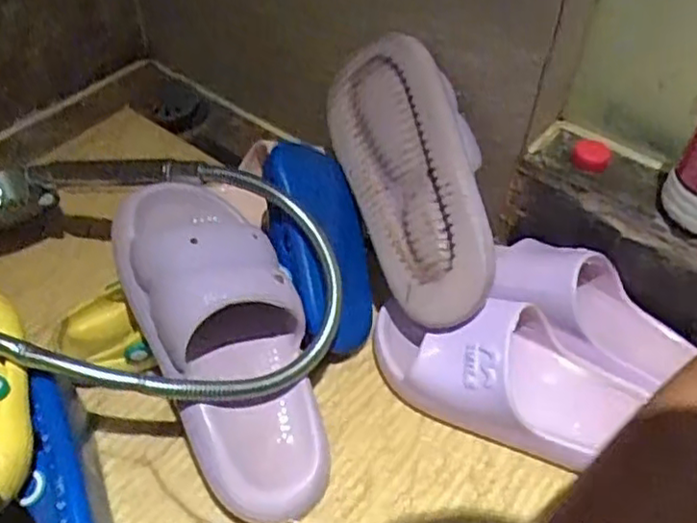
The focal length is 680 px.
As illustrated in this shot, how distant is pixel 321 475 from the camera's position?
0.47 metres

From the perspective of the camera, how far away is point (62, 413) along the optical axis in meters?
0.44

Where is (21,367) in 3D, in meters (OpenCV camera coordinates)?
(-0.211, 0.069, 0.438)

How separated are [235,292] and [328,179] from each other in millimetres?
154

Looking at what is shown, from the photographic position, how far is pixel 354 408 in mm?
538

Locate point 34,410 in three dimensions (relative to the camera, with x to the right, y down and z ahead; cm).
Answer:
(-20.1, 9.5, 43.3)

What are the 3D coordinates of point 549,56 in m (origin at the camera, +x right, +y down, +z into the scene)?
(0.155, -0.158, 0.519)

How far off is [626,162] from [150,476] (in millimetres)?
459

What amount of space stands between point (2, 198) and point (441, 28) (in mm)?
413

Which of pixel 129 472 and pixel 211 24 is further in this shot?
pixel 211 24

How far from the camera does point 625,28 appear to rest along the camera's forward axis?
0.58 metres

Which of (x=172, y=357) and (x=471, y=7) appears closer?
(x=172, y=357)

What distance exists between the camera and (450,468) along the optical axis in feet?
1.68

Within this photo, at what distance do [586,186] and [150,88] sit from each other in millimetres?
535

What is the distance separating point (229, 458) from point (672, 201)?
0.39 meters

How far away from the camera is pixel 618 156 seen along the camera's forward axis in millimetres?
576

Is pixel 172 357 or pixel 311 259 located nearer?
pixel 172 357

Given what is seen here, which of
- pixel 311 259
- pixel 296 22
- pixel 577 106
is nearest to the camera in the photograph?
pixel 311 259

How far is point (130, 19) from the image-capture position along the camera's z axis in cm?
81.1

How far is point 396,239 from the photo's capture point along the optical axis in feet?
1.79

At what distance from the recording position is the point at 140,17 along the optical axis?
0.81 meters

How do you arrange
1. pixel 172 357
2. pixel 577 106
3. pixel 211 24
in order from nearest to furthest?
pixel 172 357 → pixel 577 106 → pixel 211 24

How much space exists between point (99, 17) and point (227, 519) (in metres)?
0.60
